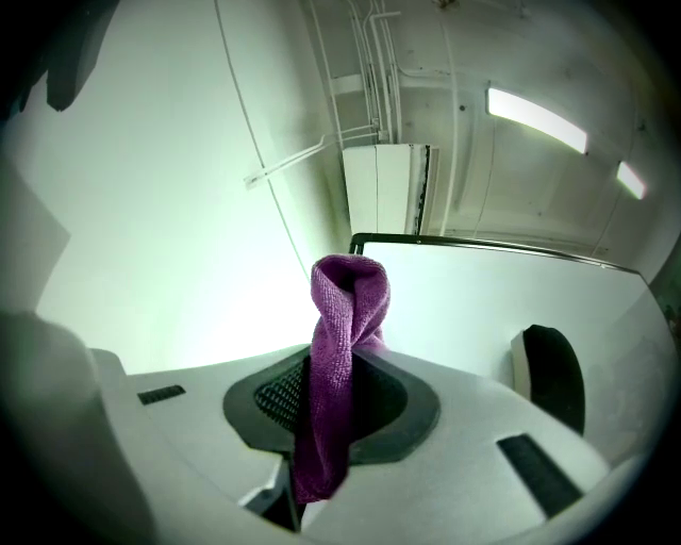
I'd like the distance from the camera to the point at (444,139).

118.0 cm

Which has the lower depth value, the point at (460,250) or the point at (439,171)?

The point at (460,250)

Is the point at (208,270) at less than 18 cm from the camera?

No

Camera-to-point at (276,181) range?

69.3 cm

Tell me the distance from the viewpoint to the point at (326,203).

152.8 cm

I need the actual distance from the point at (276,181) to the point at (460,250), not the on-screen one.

79.4 cm

